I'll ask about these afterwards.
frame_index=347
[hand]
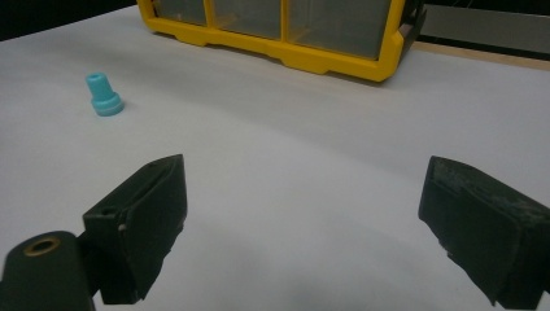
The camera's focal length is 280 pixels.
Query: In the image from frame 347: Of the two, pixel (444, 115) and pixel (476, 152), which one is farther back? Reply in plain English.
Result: Pixel (444, 115), it's more distant.
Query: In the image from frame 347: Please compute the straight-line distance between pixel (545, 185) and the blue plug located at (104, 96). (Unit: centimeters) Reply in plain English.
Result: 36.9 cm
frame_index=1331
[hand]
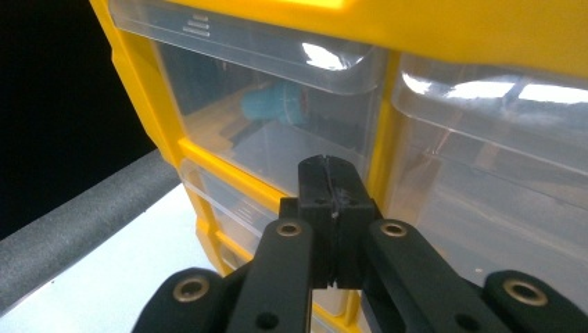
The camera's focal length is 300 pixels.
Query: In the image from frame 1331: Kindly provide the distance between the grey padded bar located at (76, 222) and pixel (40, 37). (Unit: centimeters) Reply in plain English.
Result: I'd say 70.2 cm.
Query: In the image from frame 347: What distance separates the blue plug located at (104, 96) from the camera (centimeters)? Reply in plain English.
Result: Approximately 26.8 cm.
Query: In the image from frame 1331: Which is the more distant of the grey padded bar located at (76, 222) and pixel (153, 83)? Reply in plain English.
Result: Looks like the grey padded bar located at (76, 222).
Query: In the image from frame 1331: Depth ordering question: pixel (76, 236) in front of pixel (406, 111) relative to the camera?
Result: nope
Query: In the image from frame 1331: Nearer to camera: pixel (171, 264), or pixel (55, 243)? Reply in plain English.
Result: Pixel (171, 264) sits closer.
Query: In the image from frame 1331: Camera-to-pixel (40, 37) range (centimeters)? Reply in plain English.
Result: Approximately 84.6 cm.
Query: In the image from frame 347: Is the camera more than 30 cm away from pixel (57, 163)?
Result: nope
